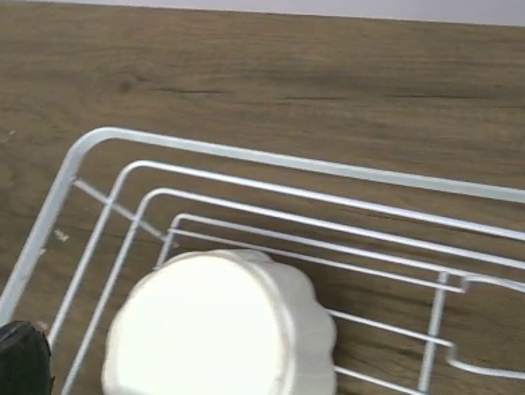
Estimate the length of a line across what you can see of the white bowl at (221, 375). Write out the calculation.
True size ≈ 13.2 cm
Edges: (104, 370), (333, 370)
Apparent size = 333 - 104 = 229 px
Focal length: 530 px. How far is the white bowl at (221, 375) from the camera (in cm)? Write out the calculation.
Distance = focal length · true size / apparent size = 530 · 13.2 / 229 = 30.6 cm
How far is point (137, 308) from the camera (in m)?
0.31
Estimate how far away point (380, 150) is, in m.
0.39
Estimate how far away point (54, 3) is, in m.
0.56
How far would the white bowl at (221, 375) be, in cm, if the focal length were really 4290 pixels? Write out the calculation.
Distance = focal length · true size / apparent size = 4290 · 13.2 / 229 = 247.3 cm
